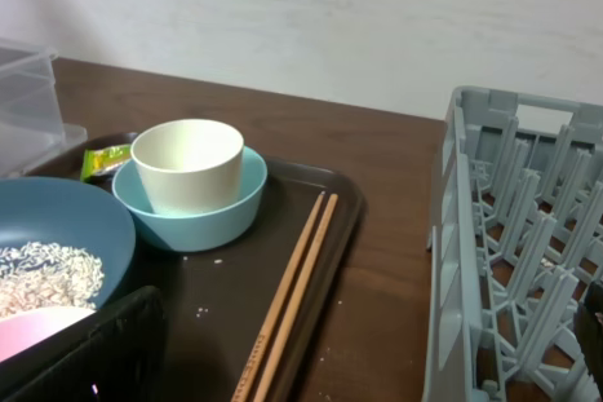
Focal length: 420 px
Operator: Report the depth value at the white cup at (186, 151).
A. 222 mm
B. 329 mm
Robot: B
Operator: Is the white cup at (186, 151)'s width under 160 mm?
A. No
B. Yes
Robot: B
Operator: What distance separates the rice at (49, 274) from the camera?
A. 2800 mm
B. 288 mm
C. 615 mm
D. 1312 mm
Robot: B
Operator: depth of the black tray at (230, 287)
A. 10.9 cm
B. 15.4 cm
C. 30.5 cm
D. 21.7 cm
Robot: C
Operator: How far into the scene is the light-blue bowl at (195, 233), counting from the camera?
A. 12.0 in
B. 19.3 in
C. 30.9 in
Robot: A
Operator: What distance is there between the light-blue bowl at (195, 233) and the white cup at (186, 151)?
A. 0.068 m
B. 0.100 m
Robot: A
